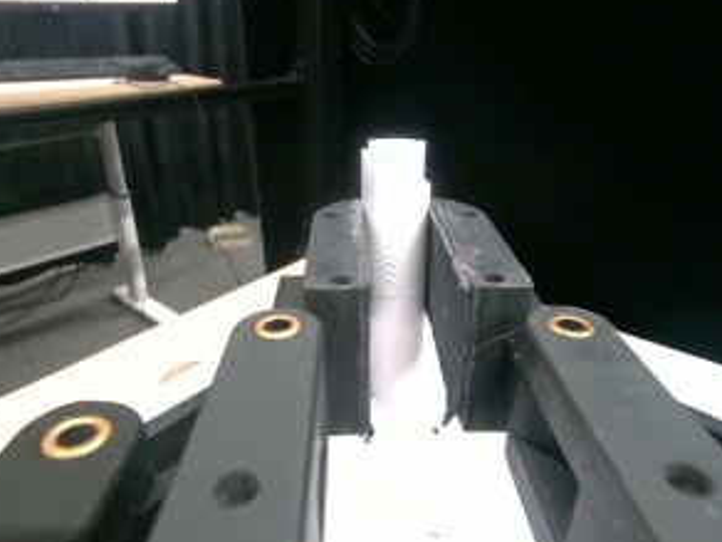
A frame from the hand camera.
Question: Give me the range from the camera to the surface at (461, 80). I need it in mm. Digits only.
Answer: 1077

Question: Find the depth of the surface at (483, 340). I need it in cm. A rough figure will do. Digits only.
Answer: 9

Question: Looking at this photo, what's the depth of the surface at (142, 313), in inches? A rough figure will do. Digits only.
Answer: 67

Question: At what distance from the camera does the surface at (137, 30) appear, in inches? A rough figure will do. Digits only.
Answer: 72

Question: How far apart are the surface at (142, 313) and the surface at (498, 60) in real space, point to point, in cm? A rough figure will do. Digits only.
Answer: 130

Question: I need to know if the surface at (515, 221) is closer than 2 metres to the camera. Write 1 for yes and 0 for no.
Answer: 1

